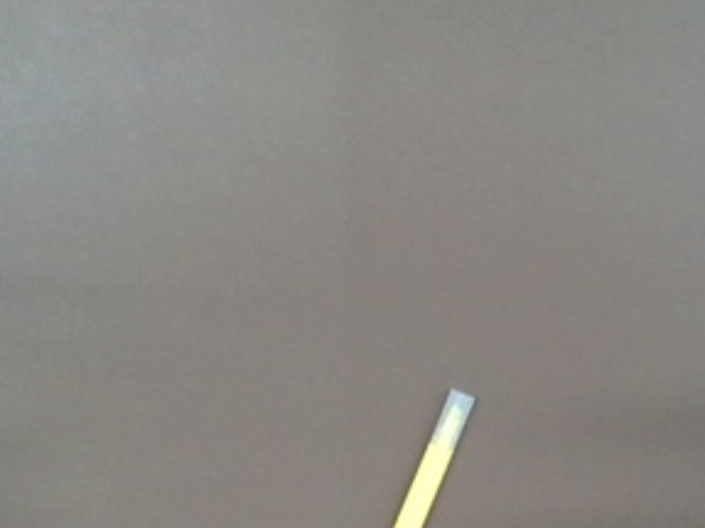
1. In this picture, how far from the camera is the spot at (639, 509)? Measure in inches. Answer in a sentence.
The camera sees the spot at (639, 509) at a depth of 22.6 in.
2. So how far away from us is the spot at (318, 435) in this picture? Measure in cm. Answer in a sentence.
The distance from the camera to the spot at (318, 435) is 57.6 cm.
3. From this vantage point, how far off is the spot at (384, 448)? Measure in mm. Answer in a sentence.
The camera sees the spot at (384, 448) at a depth of 575 mm.
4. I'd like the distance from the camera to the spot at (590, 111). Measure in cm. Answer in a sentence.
The distance between the lens and the spot at (590, 111) is 55.7 cm.
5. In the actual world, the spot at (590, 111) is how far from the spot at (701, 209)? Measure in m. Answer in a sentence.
The spot at (701, 209) lies at a distance from the spot at (590, 111) of about 0.087 m.
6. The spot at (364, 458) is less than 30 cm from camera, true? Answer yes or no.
No.
